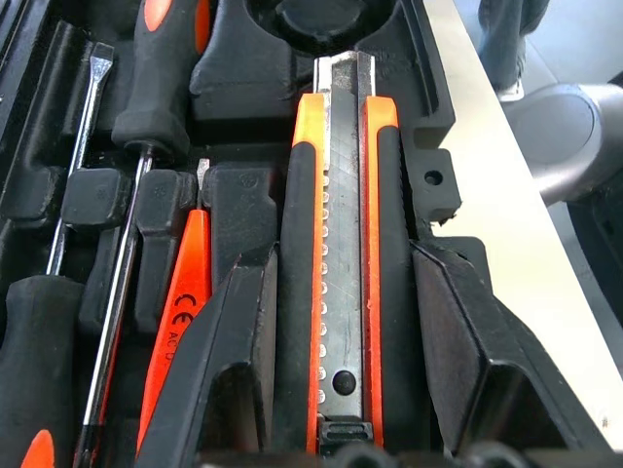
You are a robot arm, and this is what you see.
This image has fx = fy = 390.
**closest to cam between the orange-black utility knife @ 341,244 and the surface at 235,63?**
the orange-black utility knife @ 341,244

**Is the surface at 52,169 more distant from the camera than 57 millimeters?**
yes

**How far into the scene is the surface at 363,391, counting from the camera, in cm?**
8.3 centimeters

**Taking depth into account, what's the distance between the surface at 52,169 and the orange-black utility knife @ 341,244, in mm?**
97 millimeters

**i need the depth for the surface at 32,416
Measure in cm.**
9.2 centimeters

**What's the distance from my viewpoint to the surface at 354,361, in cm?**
8.6 centimeters

